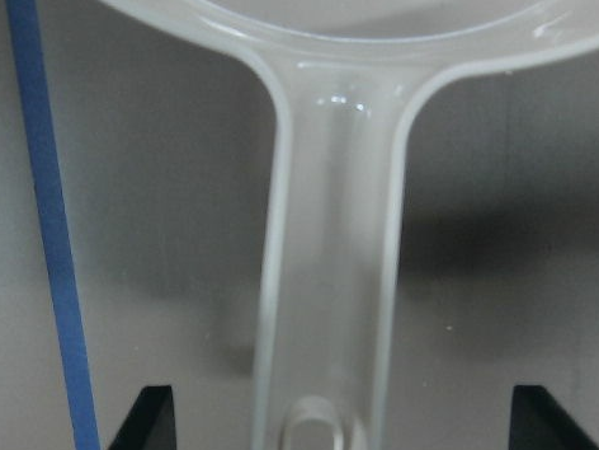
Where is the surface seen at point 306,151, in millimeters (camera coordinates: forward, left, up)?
(144, -2, 18)

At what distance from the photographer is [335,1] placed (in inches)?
7.50

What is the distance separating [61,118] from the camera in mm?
203

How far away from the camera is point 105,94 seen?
7.93 inches

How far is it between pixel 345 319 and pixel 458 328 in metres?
0.06

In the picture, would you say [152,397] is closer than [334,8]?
Yes

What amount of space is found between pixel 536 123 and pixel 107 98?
0.473 feet

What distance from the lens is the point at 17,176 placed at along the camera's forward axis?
207 millimetres

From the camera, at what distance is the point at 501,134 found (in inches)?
7.93

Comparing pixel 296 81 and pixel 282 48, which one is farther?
pixel 282 48

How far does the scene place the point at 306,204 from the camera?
144mm

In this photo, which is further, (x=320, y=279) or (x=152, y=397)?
(x=320, y=279)

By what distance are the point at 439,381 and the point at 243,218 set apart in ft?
0.31

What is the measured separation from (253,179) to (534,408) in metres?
0.12

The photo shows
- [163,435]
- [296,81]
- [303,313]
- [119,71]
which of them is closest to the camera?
[163,435]

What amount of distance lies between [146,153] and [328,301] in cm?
8.4

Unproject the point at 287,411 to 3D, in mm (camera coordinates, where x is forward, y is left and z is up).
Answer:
(171, 4, -54)

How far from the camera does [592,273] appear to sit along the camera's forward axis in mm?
210

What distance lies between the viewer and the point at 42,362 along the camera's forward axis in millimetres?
221

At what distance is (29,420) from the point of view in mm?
226

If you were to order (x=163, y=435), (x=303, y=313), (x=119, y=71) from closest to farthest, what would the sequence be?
(x=163, y=435) < (x=303, y=313) < (x=119, y=71)

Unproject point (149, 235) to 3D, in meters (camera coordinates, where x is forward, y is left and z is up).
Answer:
(0.211, 0.053, -0.004)

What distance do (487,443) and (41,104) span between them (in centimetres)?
20.3
